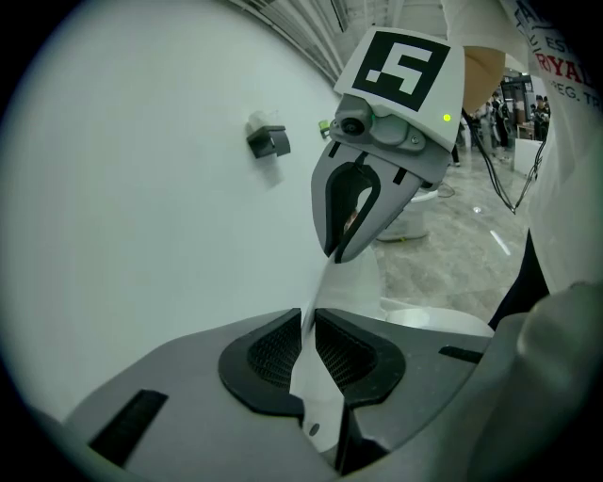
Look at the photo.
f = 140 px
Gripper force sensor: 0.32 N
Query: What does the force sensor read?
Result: The gripper force sensor reads 0.32 N.
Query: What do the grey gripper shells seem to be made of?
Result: Hard plastic
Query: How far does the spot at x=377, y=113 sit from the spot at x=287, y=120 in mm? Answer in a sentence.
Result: The distance separating the spot at x=287, y=120 and the spot at x=377, y=113 is roughly 987 mm.
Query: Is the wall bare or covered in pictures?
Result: Mostly bare
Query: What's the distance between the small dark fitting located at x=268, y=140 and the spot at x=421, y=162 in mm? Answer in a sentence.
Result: The distance of the small dark fitting located at x=268, y=140 from the spot at x=421, y=162 is about 579 mm.
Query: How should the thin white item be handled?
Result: Grip it gently and avoid bending or pulling it sharply.
